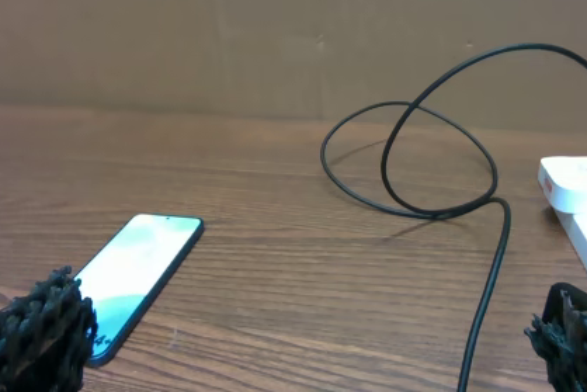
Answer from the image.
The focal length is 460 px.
1. How far forward must the end effector still travel before its fingertips draw level with the phone?
A) 67.8 centimeters
B) 38.2 centimeters
C) 21.5 centimeters
C
2. Left of the end effector or right of it, where's the phone?
A) left
B) right
A
